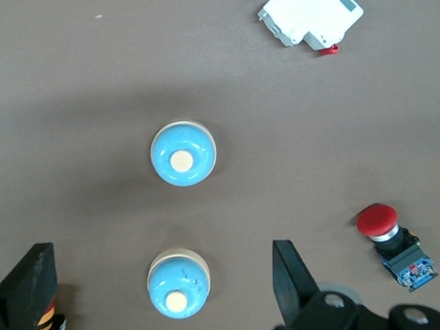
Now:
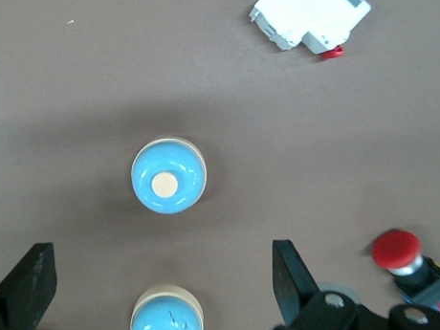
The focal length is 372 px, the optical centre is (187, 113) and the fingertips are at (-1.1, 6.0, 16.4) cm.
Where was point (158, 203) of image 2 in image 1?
[174, 177]
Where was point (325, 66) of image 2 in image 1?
[323, 61]
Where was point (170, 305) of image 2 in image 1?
[183, 264]
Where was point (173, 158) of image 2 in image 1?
[189, 138]
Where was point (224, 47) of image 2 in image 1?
[234, 42]
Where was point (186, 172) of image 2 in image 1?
[199, 151]
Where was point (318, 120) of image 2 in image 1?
[314, 108]
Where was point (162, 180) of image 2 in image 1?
[179, 157]
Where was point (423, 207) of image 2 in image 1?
[402, 185]
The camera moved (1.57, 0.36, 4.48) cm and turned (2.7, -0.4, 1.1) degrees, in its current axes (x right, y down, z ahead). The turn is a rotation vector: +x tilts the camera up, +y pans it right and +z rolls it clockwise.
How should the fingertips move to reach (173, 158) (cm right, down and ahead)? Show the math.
In image 1: (189, 138)
Lens distortion: small
Without the rotation = (189, 138) rotated by (-2.7, 0.4, -1.1) degrees = (192, 156)
Parallax in x = 192 − 173 = 19 px
Pixels from centre = 192 − 187 = 5 px
Depth = (focal length × move right − pixels from centre × move ahead) ÷ parallax = (372 × 1.57 − 5 × 4.48) ÷ 19 = (584.04 − 22.4) ÷ 19 = 561.64 ÷ 19 = 29.6 cm
Right of the camera = (x − centre x) × depth ÷ focal length = (173 − 187) × 29.6 ÷ 372 = -1.1 cm
Down from the camera = (y − centre y) × depth ÷ focal length = (158 − 113) × 29.6 ÷ 372 = 3.6 cm
From the fingertips = (right, down, depth) − fingertips = (-1.1, 3.6, 29.6) − (-1.1, 6.0, 16.4) = (0.0, -2.4, 13.2) cm
Between the fingers? no
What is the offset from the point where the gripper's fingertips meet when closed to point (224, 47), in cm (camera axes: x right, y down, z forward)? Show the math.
In image 1: (234, 42)
Lens distortion: small
Without the rotation = (234, 42) rotated by (-2.7, 0.4, -1.1) degrees = (235, 59)
Parallax in y = 59 − 47 = 12 px
Pixels from centre = 59 − 113 = -54 px
Depth = (focal length × move down − pixels from centre × move ahead) ÷ parallax = (372 × 0.36 − (-54) × 4.48) ÷ 12 = (133.92 − (-241.92)) ÷ 12 = 375.84 ÷ 12 = 31.3 cm
Right of the camera = (x − centre x) × depth ÷ focal length = (224 − 187) × 31.3 ÷ 372 = 3.1 cm
Down from the camera = (y − centre y) × depth ÷ focal length = (47 − 113) × 31.3 ÷ 372 = -5.6 cm
From the fingertips = (right, down, depth) − fingertips = (3.1, -5.6, 31.3) − (-1.1, 6.0, 16.4) = (4.2, -11.6, 14.9) cm
Between the fingers? no
